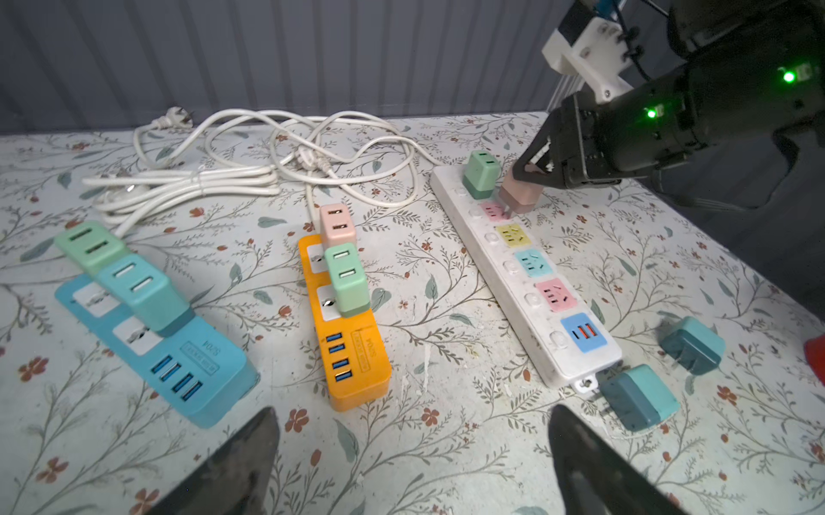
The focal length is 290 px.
Q: Determine which of the orange strip at (352, 357) and the pink plug at (519, 196) is closer to the gripper's fingertips and name it.
A. the orange strip B. the pink plug
A: A
Q: If the robot picked up the blue strip at (179, 352), would it need to carry it left or right to reach the pink plug at (519, 196)?
A. left B. right
A: B
Q: For reaching the pink plug at (519, 196), does the blue strip at (179, 352) go up or down in the picture?
A. up B. down
A: A
Q: To reach the pink plug at (519, 196), which is stationary, would the blue strip at (179, 352) move closer to the camera or farther from the camera?
A. closer B. farther
A: B
